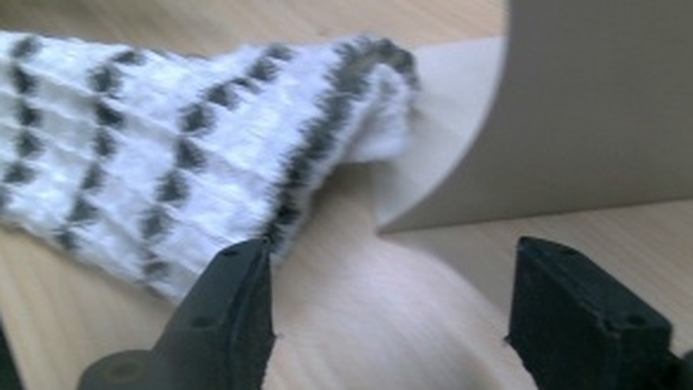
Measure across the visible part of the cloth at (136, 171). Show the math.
True size ~ 7.0 cm
Edges: (135, 281), (139, 47)
Apparent size = sqrt((139 - 135)**2 + (281 - 47)**2) = 234 px
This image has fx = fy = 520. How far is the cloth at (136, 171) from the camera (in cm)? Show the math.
Distance from the camera = focal length * true size / apparent size = 520 * 7.0 / 234 = 15.6 cm
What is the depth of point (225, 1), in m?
0.236
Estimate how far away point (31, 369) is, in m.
0.143
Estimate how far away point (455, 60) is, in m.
0.193
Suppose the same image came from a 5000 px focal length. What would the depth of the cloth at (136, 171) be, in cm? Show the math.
Distance from the camera = focal length * true size / apparent size = 5000 * 7.0 / 234 = 149.6 cm
